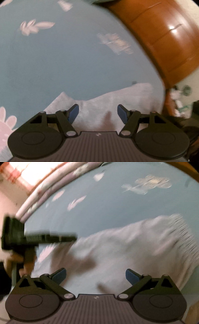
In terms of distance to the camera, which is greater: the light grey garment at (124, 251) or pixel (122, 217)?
pixel (122, 217)
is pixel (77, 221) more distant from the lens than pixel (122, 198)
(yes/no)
Yes.
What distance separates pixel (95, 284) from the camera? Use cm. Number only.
19.5
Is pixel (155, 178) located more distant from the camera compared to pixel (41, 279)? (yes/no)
Yes.
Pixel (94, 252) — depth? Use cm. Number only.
23.2
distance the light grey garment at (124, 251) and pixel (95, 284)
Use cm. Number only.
9.4
